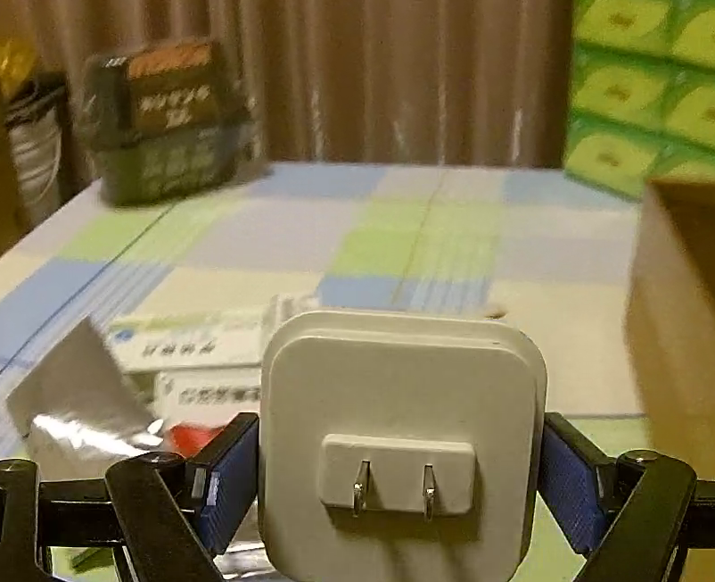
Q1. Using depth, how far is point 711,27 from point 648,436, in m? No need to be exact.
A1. 0.41

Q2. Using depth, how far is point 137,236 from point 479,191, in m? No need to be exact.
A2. 0.37

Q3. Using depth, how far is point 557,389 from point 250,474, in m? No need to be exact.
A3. 0.35

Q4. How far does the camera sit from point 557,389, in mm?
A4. 428

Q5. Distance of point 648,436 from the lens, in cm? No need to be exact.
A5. 38

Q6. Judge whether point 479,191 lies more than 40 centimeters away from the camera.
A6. yes

